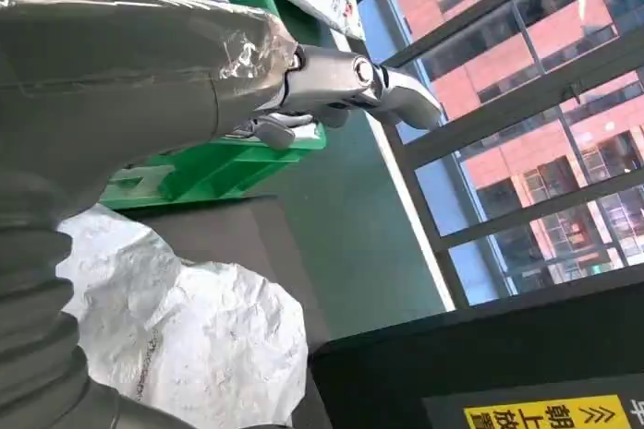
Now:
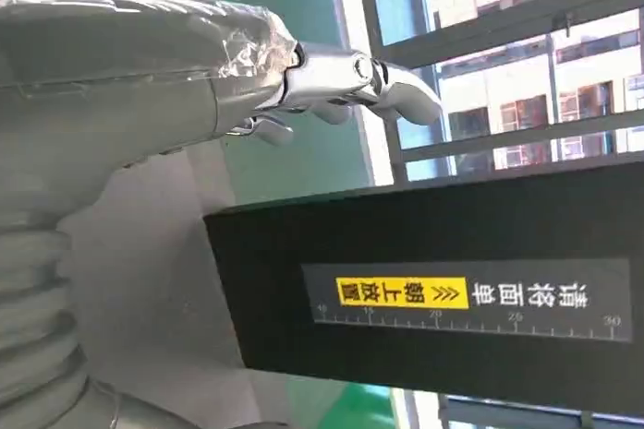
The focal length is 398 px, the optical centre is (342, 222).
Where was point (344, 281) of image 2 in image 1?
[473, 412]
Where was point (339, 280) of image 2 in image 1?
[468, 411]
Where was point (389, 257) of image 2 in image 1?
[521, 381]
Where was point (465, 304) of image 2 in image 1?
[626, 426]
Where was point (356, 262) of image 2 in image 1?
[483, 389]
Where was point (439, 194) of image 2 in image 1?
[564, 308]
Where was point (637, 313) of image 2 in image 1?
out of view
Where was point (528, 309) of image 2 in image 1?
out of view
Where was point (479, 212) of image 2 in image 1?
[616, 322]
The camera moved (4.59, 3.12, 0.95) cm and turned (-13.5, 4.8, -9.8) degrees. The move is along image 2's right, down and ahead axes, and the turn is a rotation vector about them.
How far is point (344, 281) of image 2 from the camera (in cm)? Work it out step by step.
In image 1: (473, 412)
Lens distortion: small
Without the rotation = (473, 412) rotated by (13.5, -4.8, 9.8) degrees = (405, 319)
Parallax in x = 405 - 344 = 61 px
Pixels from centre = 405 - 342 = 63 px
Depth = (focal length · move right - pixels from centre · move ahead) / parallax = (398 · 4.59 - 63 · 0.95) / 61 = (1826.82 - 59.85) / 61 = 1766.97 / 61 = 29.0 cm
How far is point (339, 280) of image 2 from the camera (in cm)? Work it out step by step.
In image 1: (468, 411)
Lens distortion: small
Without the rotation = (468, 411) rotated by (13.5, -4.8, 9.8) degrees = (401, 318)
Parallax in x = 401 - 339 = 62 px
Pixels from centre = 401 - 342 = 59 px
Depth = (focal length · move right - pixels from centre · move ahead) / parallax = (398 · 4.59 - 59 · 0.95) / 62 = (1826.82 - 56.05) / 62 = 1770.77 / 62 = 28.6 cm
